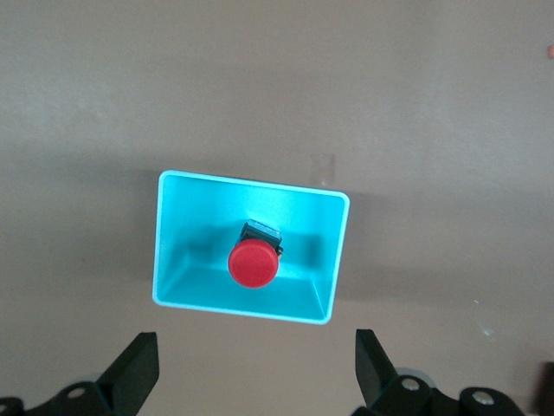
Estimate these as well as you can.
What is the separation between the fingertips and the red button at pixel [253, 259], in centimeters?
My estimate: 10.8 centimeters.
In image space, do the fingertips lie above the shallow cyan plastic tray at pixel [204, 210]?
No.
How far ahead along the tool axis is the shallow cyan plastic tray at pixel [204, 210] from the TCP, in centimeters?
Looks like 17.5 centimeters.
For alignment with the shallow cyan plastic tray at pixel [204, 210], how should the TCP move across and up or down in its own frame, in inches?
Move the gripper 2.5 inches left and 1.9 inches up.
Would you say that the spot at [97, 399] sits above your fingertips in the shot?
No.
